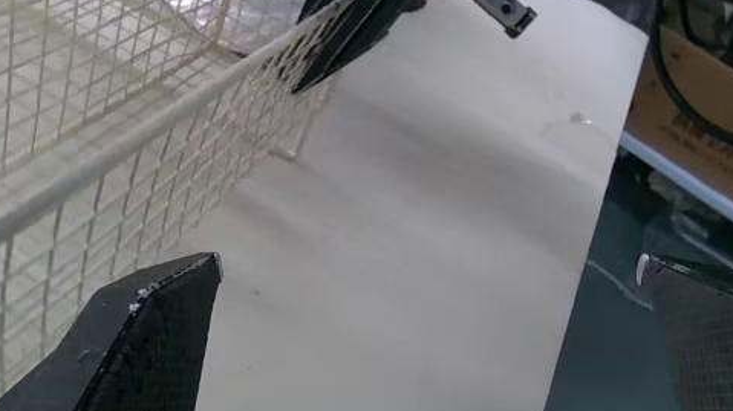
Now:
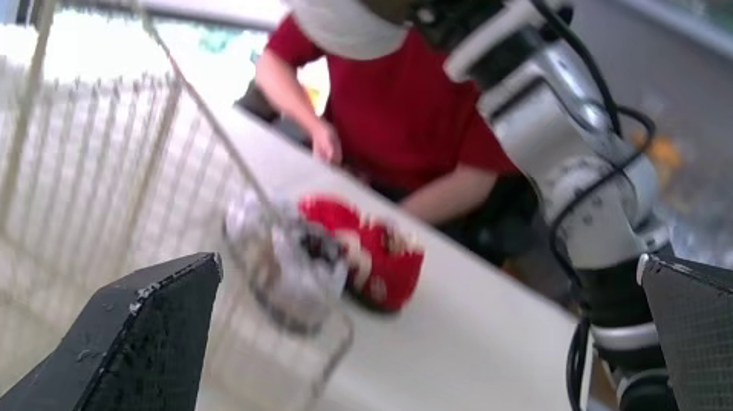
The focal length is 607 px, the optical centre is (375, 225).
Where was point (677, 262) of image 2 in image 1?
on the gripper
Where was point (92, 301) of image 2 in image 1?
on the gripper
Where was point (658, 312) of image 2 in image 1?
on the gripper
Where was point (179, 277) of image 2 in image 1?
on the gripper
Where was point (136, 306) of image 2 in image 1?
on the gripper
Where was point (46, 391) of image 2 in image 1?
on the gripper
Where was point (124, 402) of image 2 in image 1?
on the gripper
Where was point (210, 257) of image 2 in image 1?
on the gripper
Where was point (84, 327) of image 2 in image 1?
on the gripper
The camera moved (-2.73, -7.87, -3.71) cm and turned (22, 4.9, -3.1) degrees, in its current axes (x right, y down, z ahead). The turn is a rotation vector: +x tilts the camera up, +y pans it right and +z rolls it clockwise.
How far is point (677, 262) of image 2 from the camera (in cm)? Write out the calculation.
Same point in image 1: it moves with the camera, so can't triangulate
Depth ≈ 9.6 cm
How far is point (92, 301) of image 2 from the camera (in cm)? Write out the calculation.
Same point in image 1: it moves with the camera, so can't triangulate
Depth ≈ 7.5 cm
